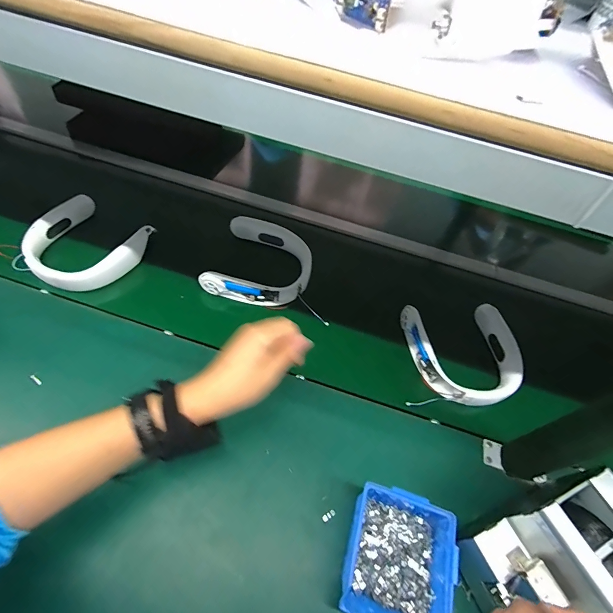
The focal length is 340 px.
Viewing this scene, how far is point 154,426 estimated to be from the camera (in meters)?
0.366

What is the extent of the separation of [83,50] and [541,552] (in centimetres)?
69.3

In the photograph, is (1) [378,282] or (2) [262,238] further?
(1) [378,282]

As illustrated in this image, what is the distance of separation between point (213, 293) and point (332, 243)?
43.2cm

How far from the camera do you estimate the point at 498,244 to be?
1.452m

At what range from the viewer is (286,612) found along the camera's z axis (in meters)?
0.427

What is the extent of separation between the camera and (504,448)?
0.566m

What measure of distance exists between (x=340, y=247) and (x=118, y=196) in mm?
812

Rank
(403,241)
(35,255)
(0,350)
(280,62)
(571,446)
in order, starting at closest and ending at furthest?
(280,62) → (571,446) → (0,350) → (35,255) → (403,241)

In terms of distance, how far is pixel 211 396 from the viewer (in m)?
0.386

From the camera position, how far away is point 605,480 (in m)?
0.541

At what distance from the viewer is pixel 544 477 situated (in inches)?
21.08

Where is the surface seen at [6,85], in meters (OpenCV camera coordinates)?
(-1.307, -0.966, 1.487)

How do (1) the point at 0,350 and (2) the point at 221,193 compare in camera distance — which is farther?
(2) the point at 221,193

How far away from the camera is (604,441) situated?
0.419m

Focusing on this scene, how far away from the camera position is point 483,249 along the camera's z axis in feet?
4.850

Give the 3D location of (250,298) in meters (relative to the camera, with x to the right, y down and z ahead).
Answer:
(-0.110, -0.017, 0.675)

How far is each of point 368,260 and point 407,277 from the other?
0.119 metres

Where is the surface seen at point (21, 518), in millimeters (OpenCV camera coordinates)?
(-269, 200, 324)

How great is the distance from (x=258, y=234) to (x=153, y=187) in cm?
65.6

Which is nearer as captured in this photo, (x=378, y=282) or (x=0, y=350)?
(x=0, y=350)

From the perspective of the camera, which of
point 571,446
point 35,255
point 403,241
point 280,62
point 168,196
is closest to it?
point 280,62

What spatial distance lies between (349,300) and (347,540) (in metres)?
0.584
